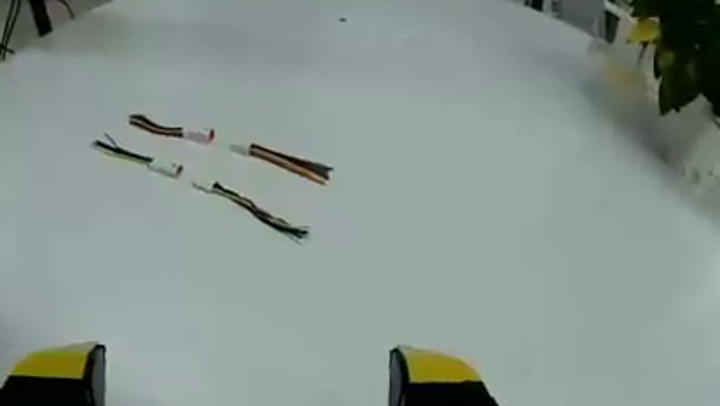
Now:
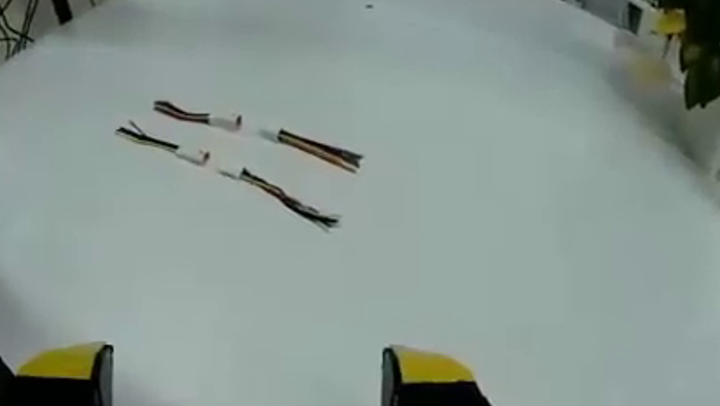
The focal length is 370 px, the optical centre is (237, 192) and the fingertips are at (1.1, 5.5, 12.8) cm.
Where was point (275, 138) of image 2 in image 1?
[246, 152]
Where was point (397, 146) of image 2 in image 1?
[371, 158]
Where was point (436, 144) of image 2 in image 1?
[407, 156]
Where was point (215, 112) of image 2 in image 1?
[188, 126]
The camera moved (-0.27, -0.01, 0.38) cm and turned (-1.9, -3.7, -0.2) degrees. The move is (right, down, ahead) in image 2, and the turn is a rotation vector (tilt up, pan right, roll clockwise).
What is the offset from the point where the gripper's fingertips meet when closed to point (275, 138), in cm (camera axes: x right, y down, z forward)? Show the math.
Same point in image 1: (246, 152)
Lens distortion: small
Corrected for the turn = (246, 152) rotated by (1.9, 3.7, 0.2) degrees = (270, 139)
Parallax in x = 270 - 275 = -5 px, too small to triangulate
Depth by eye ≈ 29.0 cm
Right of the camera = (x - centre x) · depth / focal length = (275 - 237) · 29.0 / 370 = 3.0 cm
Down from the camera = (y - centre y) · depth / focal length = (138 - 192) · 29.0 / 370 = -4.2 cm
Offset = (right, down, depth) - fingertips = (3.0, -4.2, 29.0) - (1.1, 5.5, 12.8) = (1.9, -9.7, 16.2) cm
Would closing now pinch that exact spot? no
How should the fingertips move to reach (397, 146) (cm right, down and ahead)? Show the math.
Same point in image 1: (371, 158)
Lens distortion: small
Corrected for the turn = (371, 158) rotated by (1.9, 3.7, 0.2) degrees = (399, 145)
Parallax in x = 399 - 397 = 2 px, too small to triangulate
Depth by eye ≈ 27.1 cm
Right of the camera ≈ 12.6 cm
Down from the camera ≈ -3.6 cm
Offset = (right, down, depth) - fingertips = (12.6, -3.6, 27.1) - (1.1, 5.5, 12.8) = (11.5, -9.1, 14.3) cm
Would closing now pinch that exact spot? no
